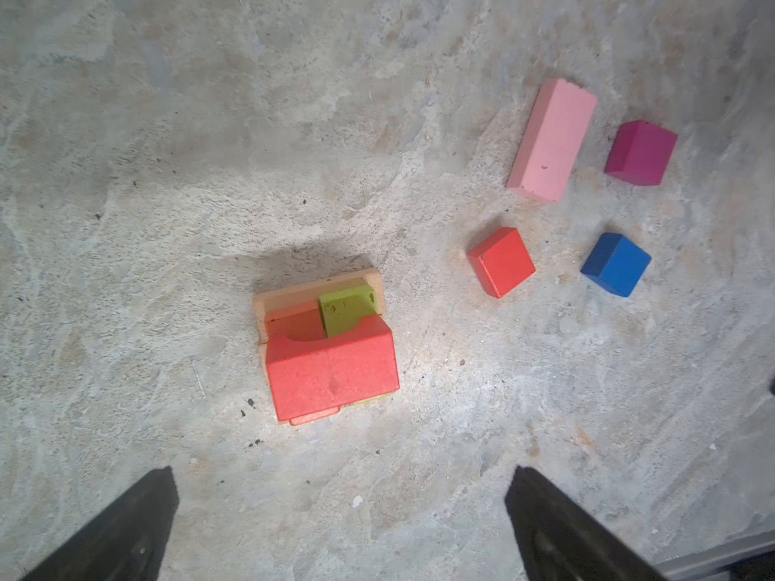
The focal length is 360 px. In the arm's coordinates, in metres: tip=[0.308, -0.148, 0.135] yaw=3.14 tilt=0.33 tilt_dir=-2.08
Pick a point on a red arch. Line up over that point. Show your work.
Red arch: pixel (330, 374)
Going straight down, the gripper lands at: (316, 368)
Error right in the picture: about 0.007 m
Error up in the picture: about -0.003 m
Picture right, in the arm's axes = (cos(yaw), sin(yaw)) = (cos(3.14), sin(3.14)) = (-1.000, 0.002)
Picture up, in the arm's axes = (-sin(yaw), cos(yaw)) = (-0.002, -1.000)
Move = error right * picture right + error up * picture up = 0.007 * (-1.000, 0.002) + (-0.003) * (-0.002, -1.000) = (-0.007, 0.003) m
New position = tip + move = (0.308, -0.148) + (-0.007, 0.003) = (0.301, -0.145) m
Distance to move = sqrt((-0.007)^2 + 0.003^2) = 0.008 m
Lined up before the move (within 0.02 m)? 0.008 < 0.02, so yes
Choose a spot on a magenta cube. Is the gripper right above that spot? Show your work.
Magenta cube: pixel (640, 153)
Going straight down, the gripper lands at: (316, 368)
Error right in the picture: about 0.207 m
Error up in the picture: about 0.098 m
Picture right, in the arm's axes = (cos(yaw), sin(yaw)) = (cos(3.14), sin(3.14)) = (-1.000, 0.002)
Picture up, in the arm's axes = (-sin(yaw), cos(yaw)) = (-0.002, -1.000)
Move = error right * picture right + error up * picture up = 0.207 * (-1.000, 0.002) + 0.098 * (-0.002, -1.000) = (-0.207, -0.098) m
New position = tip + move = (0.308, -0.148) + (-0.207, -0.098) = (0.101, -0.246) m
Distance to move = sqrt((-0.207)^2 + (-0.098)^2) = 0.229 m
Lined up (within 0.02 m)? 0.229 >= 0.02, so no
